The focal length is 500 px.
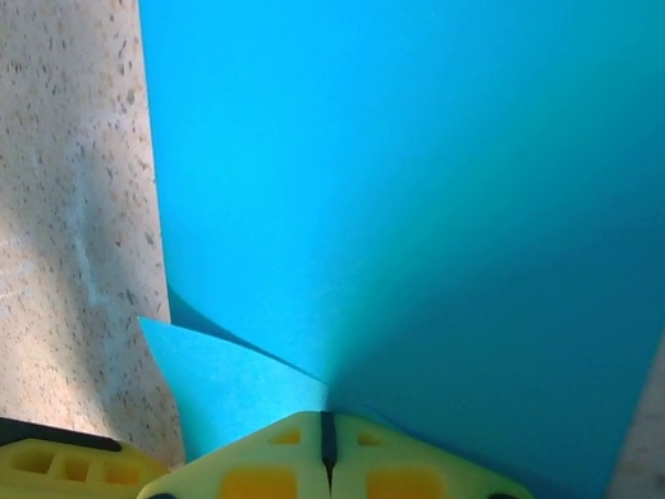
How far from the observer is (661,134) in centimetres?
4.9

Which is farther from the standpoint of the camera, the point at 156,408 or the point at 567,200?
the point at 156,408

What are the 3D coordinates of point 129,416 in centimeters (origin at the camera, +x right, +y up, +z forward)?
(-7.0, -5.7, 17.0)

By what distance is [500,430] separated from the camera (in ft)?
0.228

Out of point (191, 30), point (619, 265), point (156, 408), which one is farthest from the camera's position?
point (156, 408)

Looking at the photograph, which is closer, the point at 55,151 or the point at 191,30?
the point at 191,30

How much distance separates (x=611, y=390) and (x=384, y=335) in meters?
0.033

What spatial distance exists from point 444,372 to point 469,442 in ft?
0.036

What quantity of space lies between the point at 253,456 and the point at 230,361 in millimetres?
43

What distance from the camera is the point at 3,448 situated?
132 millimetres

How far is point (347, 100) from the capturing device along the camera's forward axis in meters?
0.074

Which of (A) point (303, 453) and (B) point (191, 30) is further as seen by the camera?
(B) point (191, 30)

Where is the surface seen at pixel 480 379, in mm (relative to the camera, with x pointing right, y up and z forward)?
(20, -18, 69)

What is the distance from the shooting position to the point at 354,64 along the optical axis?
7.2 centimetres

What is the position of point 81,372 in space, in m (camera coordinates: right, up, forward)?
(-0.100, -0.049, 0.196)

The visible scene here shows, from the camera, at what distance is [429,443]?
79 mm

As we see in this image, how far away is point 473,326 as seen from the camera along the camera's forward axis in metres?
0.068

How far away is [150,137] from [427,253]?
0.077 metres

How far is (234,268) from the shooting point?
0.105 m

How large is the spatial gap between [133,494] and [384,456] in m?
0.095

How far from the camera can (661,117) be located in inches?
1.93

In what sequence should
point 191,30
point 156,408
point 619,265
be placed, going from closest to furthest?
point 619,265 < point 191,30 < point 156,408
